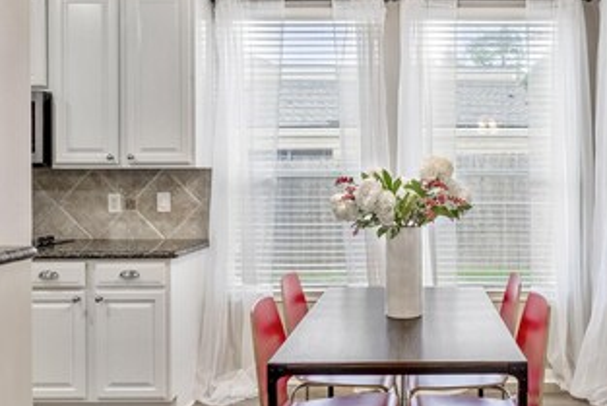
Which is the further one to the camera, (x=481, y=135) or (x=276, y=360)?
(x=481, y=135)

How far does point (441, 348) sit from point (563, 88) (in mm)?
2324

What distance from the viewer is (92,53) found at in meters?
3.77

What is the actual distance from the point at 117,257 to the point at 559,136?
2570mm

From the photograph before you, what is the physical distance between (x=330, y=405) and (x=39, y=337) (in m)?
1.90

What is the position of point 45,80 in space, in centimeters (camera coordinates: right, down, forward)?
(-141, -70, 383)

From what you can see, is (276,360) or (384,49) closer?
(276,360)

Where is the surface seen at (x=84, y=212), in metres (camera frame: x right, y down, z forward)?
(-1.30, 0.05, 4.16)

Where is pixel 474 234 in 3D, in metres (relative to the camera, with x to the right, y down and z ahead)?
(1.06, 0.19, 3.74)

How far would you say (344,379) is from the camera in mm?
2576

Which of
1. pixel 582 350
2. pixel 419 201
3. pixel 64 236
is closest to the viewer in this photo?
pixel 419 201

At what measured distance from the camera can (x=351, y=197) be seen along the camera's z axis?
2.33 metres

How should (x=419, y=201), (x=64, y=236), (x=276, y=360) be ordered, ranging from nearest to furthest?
(x=276, y=360)
(x=419, y=201)
(x=64, y=236)

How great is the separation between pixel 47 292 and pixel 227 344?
101cm

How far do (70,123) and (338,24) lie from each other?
5.34 feet

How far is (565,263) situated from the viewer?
141 inches

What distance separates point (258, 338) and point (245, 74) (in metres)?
2.06

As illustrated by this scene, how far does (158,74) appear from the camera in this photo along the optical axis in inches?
147

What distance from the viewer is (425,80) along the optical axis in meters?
3.67

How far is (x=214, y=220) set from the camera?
3.89 metres

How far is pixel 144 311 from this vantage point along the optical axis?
3.51 meters

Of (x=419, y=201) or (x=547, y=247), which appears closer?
(x=419, y=201)

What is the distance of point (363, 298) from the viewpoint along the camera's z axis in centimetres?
278
